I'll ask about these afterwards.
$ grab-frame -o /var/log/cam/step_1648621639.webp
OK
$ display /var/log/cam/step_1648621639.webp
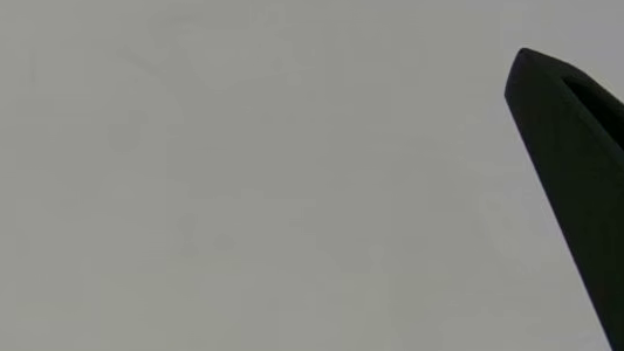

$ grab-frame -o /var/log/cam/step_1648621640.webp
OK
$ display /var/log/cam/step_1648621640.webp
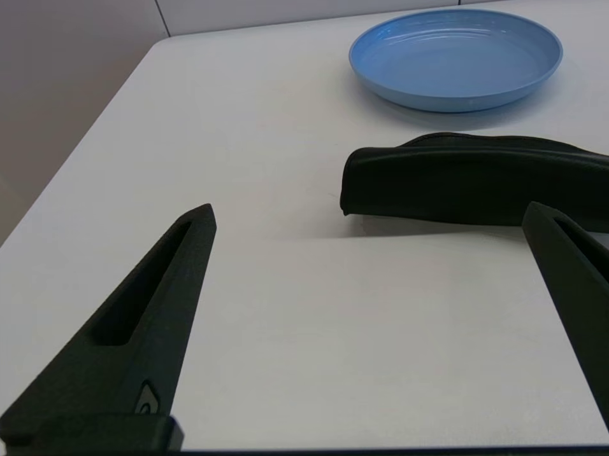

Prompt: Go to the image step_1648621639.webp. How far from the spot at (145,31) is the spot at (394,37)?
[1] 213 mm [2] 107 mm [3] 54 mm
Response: 2

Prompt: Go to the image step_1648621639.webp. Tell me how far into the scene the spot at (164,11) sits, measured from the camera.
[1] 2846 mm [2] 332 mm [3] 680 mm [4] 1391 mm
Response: 2

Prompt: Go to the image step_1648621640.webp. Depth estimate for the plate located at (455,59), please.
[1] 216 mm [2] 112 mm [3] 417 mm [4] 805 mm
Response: 3

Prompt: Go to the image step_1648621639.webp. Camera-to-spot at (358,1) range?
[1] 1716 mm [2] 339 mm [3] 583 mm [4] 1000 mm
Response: 2

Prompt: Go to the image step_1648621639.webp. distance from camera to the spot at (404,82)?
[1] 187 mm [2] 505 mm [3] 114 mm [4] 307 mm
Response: 4

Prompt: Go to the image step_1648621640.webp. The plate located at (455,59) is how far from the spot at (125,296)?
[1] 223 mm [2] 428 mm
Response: 2

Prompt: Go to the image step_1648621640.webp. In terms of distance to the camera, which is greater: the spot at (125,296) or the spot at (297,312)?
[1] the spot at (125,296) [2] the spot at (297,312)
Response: 2

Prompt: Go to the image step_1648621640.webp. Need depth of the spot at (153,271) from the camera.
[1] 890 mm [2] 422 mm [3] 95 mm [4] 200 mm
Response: 3

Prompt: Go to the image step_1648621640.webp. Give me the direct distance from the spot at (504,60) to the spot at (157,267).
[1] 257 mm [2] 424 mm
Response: 2

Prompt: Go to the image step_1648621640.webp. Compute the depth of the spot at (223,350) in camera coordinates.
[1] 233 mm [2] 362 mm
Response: 1

